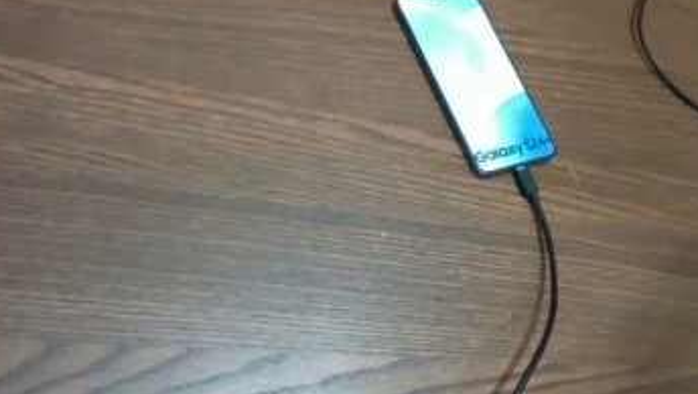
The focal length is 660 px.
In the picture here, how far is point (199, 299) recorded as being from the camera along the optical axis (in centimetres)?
37.5

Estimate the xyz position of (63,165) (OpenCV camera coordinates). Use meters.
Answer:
(-0.151, -0.016, 0.389)

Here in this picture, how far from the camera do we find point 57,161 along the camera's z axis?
1.277 feet

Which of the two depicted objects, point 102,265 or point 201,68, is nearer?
point 102,265

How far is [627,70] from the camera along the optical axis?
564 mm

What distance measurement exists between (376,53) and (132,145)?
0.180m

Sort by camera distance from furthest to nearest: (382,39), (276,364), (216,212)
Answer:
1. (382,39)
2. (216,212)
3. (276,364)

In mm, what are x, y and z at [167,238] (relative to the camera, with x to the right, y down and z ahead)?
(-98, 24, 385)

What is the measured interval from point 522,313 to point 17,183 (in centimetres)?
30.1

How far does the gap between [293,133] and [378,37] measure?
4.34 inches

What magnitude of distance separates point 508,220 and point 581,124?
124mm

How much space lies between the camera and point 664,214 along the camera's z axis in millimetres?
502

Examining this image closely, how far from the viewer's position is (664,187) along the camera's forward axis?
1.689 ft

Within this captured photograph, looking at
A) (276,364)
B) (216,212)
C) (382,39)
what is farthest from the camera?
(382,39)

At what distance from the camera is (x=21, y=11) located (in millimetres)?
424

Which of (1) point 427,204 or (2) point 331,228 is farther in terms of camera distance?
(1) point 427,204

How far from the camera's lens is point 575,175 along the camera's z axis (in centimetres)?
49.2

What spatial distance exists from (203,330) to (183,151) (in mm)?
109

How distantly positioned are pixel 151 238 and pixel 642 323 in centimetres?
33.2

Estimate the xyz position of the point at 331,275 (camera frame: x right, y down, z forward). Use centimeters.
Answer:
(-0.9, 4.7, 40.2)

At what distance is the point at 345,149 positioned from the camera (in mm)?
444

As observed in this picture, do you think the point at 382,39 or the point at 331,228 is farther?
the point at 382,39

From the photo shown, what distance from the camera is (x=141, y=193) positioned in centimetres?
39.3
